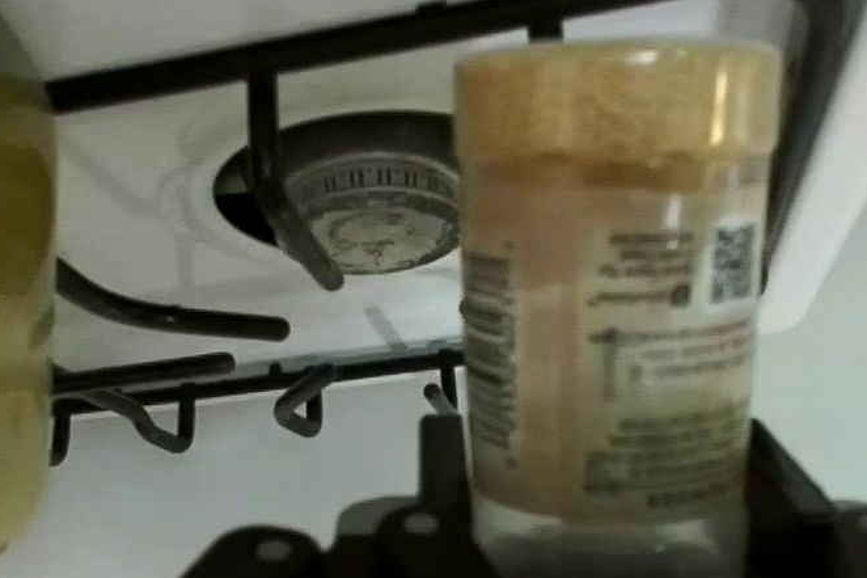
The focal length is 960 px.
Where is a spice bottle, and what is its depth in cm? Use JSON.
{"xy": [614, 337], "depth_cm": 12.2}
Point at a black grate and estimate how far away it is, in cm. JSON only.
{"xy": [405, 30], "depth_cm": 17.8}
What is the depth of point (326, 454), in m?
0.465
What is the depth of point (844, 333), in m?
0.409
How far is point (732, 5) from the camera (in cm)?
18.7
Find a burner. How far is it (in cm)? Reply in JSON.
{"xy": [379, 212], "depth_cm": 28.0}
